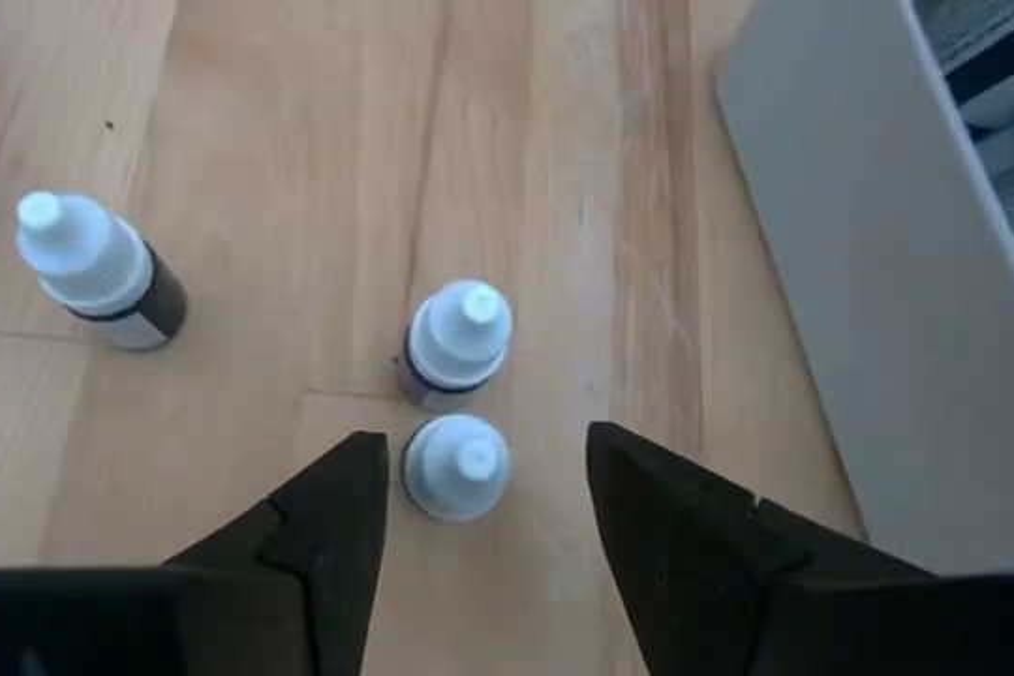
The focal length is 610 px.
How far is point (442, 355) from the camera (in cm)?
10.1
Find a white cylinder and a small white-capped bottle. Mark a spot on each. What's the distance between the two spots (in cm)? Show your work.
White cylinder: pixel (455, 457), depth ≈ 9.2 cm
Small white-capped bottle: pixel (100, 269), depth ≈ 9.9 cm
Offset across the image ≈ 6.4 cm
Depth offset = 9.9 - 9.2 = 0.7 cm
Distance = √(offset across the image² + depth offset²) = √(6.4² + 0.7²) = 6.4 cm
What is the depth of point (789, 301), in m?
0.15
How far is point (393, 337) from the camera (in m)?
0.14
